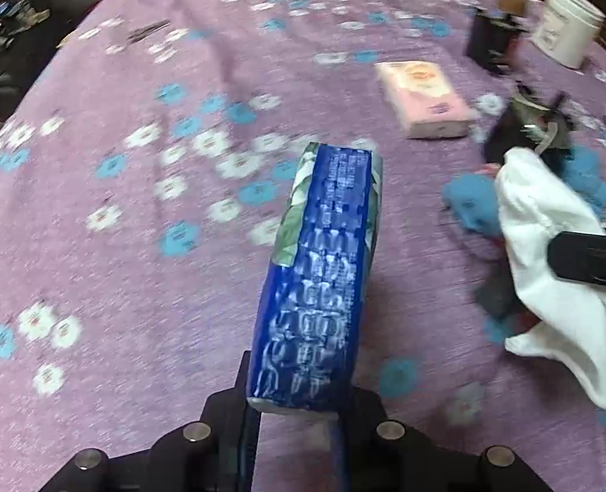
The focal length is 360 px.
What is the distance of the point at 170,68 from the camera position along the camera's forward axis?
0.939 ft

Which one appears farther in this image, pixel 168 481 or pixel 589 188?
pixel 589 188

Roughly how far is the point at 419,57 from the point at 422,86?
88 mm

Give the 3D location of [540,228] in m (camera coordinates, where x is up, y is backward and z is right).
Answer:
(0.008, -0.123, 0.096)

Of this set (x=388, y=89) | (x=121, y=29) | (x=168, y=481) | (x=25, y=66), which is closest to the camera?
(x=168, y=481)

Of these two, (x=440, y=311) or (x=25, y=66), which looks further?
(x=25, y=66)

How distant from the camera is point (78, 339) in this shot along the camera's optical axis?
0.168 meters

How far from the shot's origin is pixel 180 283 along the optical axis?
190mm

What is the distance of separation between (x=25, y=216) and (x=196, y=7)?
32.3 cm

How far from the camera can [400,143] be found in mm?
254

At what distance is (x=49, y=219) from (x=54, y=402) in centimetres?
12.4

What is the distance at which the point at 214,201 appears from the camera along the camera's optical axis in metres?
0.219

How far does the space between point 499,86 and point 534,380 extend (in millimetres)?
284

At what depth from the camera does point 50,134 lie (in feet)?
0.788

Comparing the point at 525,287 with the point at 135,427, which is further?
the point at 135,427

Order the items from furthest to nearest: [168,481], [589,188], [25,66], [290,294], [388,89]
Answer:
[25,66] → [388,89] → [589,188] → [290,294] → [168,481]

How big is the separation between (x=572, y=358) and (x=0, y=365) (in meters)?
0.303

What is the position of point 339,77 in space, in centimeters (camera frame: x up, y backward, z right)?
(14.6, -28.8, 3.2)

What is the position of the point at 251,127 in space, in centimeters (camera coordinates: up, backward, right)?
(8.6, -25.1, -3.7)

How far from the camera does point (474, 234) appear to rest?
0.217 meters

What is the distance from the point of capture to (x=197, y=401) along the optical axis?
0.524ft

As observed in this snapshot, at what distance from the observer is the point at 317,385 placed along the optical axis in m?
0.073

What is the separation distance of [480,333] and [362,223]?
14.0 cm
